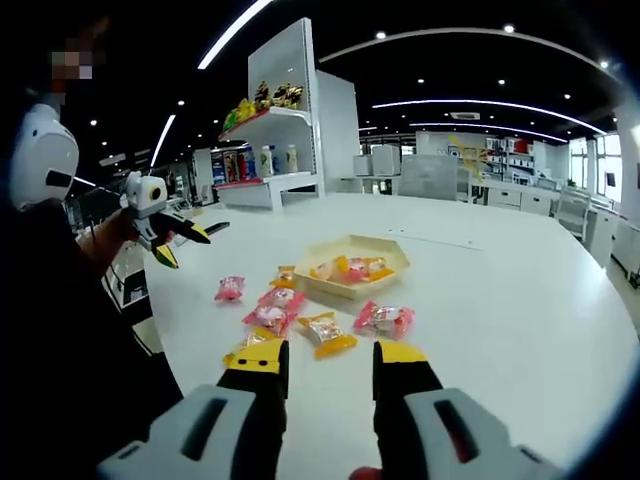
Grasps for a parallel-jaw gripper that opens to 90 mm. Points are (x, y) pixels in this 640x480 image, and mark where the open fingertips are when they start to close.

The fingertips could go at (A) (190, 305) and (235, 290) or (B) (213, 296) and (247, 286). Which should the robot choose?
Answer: B

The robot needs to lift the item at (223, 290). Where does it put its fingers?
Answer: [[208, 297], [253, 283]]

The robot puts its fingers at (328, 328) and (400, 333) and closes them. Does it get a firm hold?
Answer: No

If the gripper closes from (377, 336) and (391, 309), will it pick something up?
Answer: Yes

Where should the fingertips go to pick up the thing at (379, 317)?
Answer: [[349, 321], [418, 322]]

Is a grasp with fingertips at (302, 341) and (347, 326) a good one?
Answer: Yes

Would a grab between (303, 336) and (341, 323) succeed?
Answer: Yes

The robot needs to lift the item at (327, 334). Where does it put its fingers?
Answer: [[304, 340], [344, 325]]

